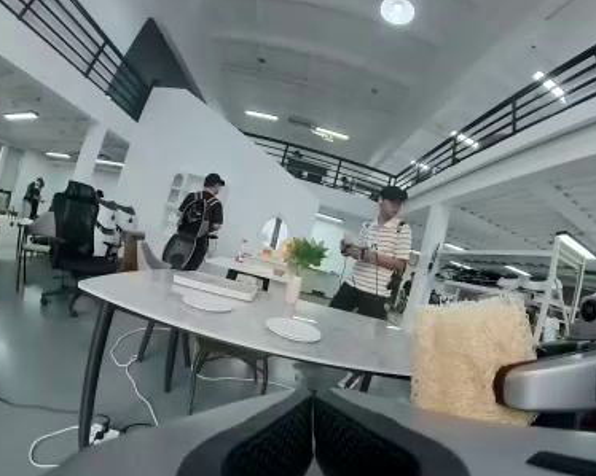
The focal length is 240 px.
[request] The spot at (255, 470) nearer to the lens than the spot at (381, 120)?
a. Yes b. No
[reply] a.
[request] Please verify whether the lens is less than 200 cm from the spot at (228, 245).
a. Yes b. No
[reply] b.
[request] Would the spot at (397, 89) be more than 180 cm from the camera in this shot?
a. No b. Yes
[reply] b.
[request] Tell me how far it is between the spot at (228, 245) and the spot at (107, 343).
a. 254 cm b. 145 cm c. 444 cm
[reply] a.
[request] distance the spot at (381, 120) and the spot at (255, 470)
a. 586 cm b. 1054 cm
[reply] a.
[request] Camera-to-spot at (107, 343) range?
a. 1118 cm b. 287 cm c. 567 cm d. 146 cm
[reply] d.
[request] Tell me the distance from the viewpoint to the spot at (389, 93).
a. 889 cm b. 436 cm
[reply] b.
